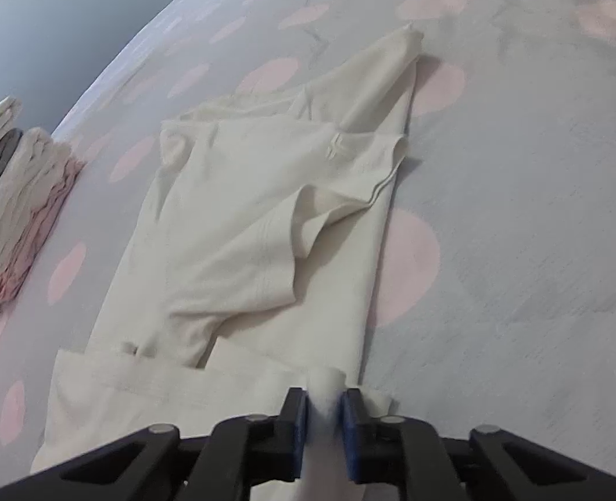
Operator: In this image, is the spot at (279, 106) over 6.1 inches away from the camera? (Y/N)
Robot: Y
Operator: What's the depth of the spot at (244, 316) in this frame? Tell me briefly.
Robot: Estimated at 9.1 inches.
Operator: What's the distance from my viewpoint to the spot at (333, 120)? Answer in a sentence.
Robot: I'd estimate 10.9 inches.
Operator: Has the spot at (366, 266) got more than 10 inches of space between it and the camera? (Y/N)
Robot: N
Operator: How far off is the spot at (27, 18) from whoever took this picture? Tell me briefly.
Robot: Looks like 64.3 inches.
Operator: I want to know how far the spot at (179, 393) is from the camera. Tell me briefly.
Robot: Roughly 8.3 inches.
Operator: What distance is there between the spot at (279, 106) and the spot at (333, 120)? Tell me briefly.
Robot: Roughly 4.0 inches in a straight line.
